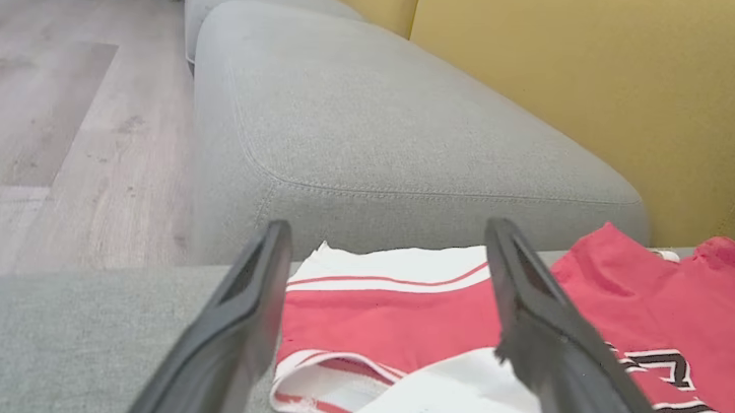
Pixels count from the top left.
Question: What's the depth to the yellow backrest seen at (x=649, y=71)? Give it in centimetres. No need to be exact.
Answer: 72

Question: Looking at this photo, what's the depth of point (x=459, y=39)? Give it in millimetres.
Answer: 1229

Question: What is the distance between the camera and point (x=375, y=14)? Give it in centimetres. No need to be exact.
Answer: 170

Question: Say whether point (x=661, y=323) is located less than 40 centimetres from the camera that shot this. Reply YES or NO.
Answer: YES

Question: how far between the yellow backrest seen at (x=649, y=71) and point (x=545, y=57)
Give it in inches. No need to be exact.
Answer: 9

